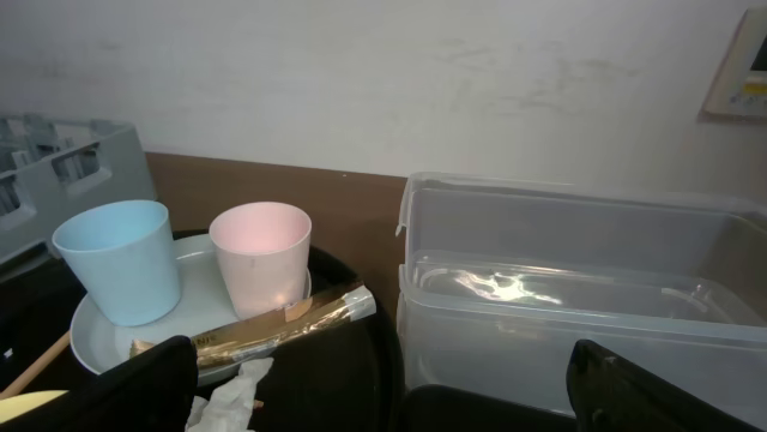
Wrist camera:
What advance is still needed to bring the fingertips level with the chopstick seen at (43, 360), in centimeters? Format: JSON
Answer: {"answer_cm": 14}
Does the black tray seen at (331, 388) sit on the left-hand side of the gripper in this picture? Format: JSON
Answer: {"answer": true}
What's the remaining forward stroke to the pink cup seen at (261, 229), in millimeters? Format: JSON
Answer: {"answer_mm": 225}
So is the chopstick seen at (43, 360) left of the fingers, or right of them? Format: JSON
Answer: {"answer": "left"}
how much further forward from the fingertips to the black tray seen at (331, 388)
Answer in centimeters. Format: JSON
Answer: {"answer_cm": 13}
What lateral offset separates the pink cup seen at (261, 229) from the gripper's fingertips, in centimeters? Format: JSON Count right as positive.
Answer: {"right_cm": -10}
